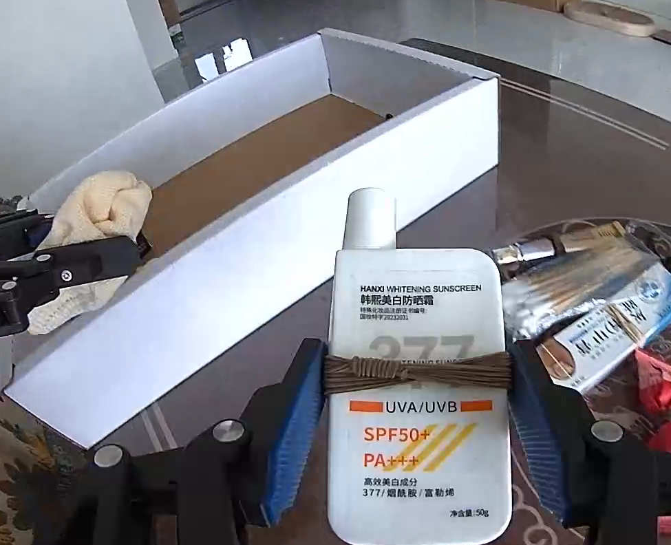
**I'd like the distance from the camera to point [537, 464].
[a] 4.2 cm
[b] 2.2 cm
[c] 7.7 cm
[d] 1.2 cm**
c

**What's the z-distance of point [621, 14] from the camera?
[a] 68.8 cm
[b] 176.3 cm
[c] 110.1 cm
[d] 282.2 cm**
b

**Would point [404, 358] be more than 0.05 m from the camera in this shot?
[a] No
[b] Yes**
b

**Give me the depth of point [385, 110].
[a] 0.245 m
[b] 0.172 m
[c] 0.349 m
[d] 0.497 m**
d

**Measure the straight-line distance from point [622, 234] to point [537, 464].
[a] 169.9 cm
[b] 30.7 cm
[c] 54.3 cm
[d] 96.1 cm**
b

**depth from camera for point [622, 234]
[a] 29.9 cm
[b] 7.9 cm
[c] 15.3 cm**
a

